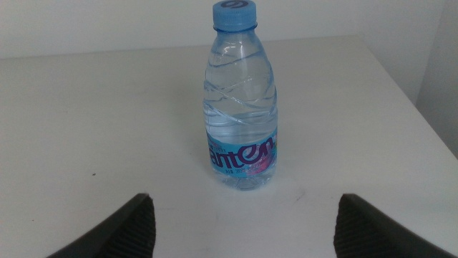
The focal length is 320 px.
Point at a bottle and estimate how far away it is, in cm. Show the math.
Location: (239, 85)
Edge pixels: (205, 95), (276, 95)
Apparent size = 276 - 205 = 71 px
Physical size: about 6.1 cm
Depth = focal length * physical size / apparent size = 320 * 6.1 / 71 = 27.5 cm
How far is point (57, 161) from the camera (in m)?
0.374
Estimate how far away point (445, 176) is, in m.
0.315
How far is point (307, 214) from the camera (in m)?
0.292
